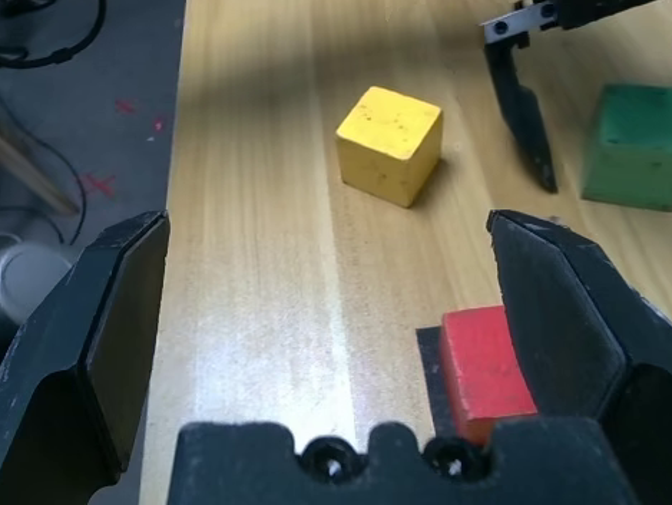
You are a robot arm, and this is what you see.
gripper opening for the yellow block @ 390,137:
2.2 inches
